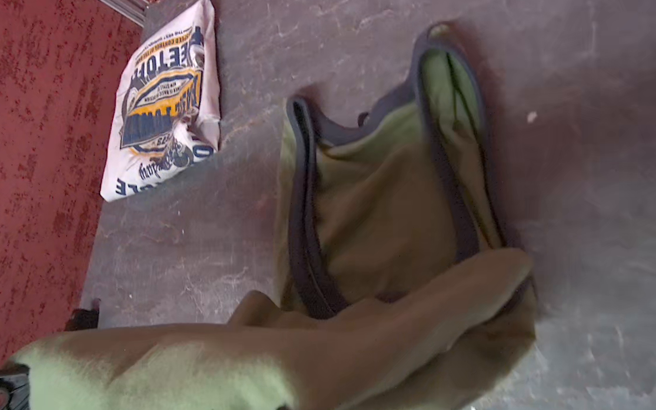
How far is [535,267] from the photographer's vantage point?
0.284m

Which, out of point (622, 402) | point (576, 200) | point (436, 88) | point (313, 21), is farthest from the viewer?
point (313, 21)

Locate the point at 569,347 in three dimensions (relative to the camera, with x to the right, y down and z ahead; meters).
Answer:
(0.150, 0.084, 0.264)

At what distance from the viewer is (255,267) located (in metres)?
0.428

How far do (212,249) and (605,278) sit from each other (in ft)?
1.239

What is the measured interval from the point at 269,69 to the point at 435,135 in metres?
0.242

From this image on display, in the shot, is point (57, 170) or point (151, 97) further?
point (57, 170)

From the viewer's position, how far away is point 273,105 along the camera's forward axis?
468 mm

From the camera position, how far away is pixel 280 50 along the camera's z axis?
1.584 feet

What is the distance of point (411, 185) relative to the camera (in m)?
0.349

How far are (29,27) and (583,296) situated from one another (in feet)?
2.712

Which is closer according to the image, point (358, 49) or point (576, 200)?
point (576, 200)

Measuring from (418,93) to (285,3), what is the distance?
0.248 metres

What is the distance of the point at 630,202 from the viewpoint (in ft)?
0.867

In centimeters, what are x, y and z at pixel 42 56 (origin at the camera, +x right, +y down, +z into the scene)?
(-49.5, -24.0, 64.2)

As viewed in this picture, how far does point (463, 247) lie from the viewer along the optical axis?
0.307 meters

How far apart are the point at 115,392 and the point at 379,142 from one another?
0.979 feet

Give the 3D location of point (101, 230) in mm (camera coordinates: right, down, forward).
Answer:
(-391, 41, 647)

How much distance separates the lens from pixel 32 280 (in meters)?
0.636

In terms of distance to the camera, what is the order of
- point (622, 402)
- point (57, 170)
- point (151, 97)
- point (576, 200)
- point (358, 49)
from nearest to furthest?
point (622, 402) → point (576, 200) → point (358, 49) → point (151, 97) → point (57, 170)

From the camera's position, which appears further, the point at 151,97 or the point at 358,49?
the point at 151,97

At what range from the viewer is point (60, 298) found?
26.49 inches

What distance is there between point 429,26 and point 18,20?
66.5cm
